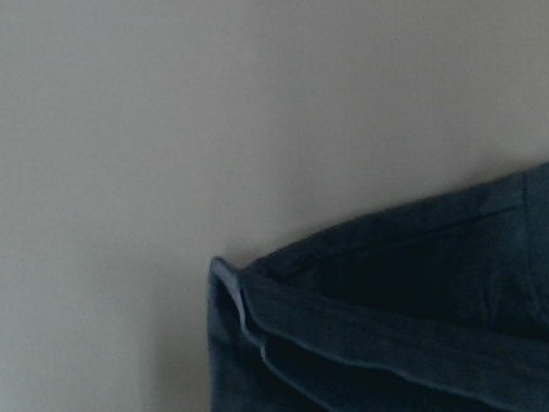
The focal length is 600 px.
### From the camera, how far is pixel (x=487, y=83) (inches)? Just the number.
11

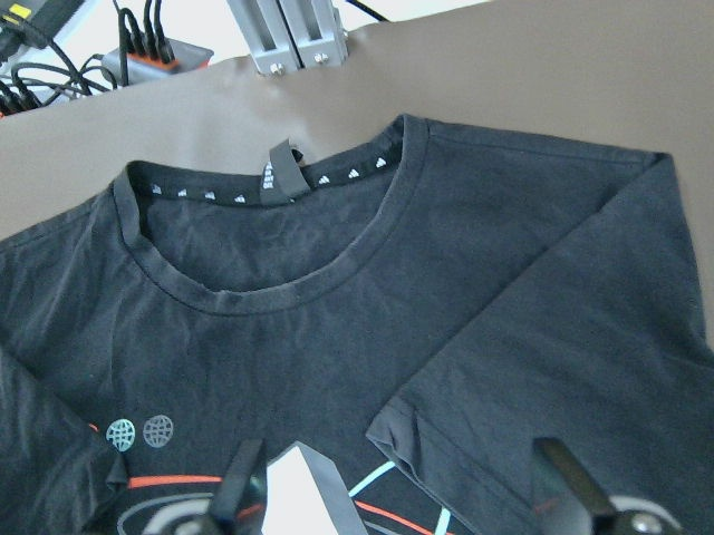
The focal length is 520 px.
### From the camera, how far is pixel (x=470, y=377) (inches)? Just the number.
11

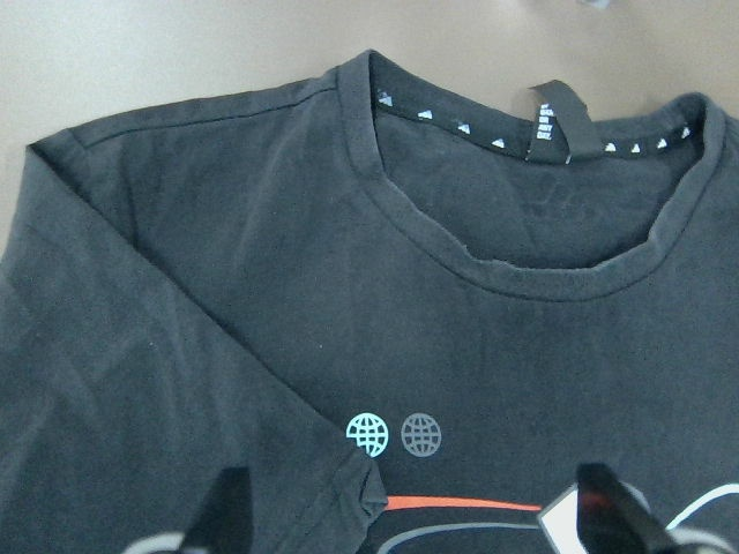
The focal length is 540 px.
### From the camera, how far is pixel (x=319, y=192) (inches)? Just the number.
11

